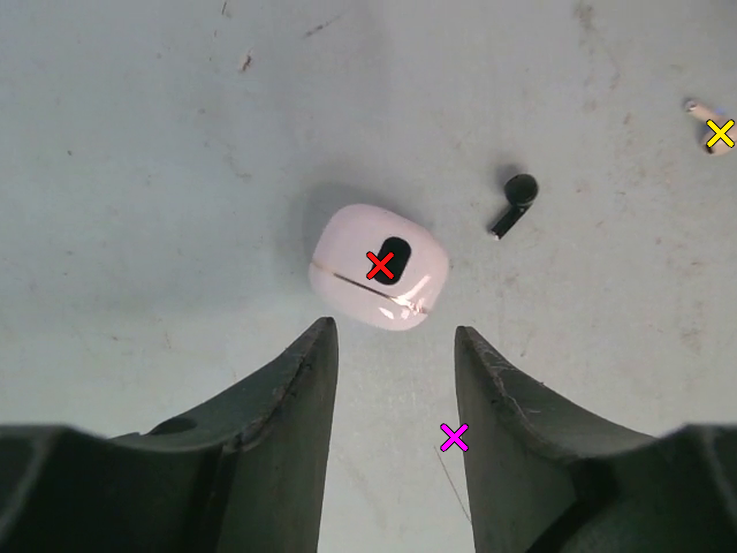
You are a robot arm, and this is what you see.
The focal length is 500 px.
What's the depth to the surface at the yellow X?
228 mm
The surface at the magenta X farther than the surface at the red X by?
41 mm
